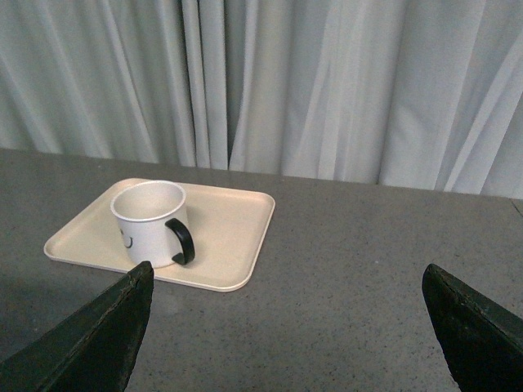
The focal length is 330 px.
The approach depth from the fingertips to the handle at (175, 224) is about 24.9 cm.
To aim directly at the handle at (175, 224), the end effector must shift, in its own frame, down.
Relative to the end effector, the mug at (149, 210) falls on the left.
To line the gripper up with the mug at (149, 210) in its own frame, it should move 16.8 cm left and 17.4 cm down.
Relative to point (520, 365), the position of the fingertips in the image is higher.
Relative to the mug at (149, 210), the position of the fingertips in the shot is lower.
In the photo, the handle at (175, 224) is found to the left of the gripper.
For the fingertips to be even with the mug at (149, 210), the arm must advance 31.5 cm.
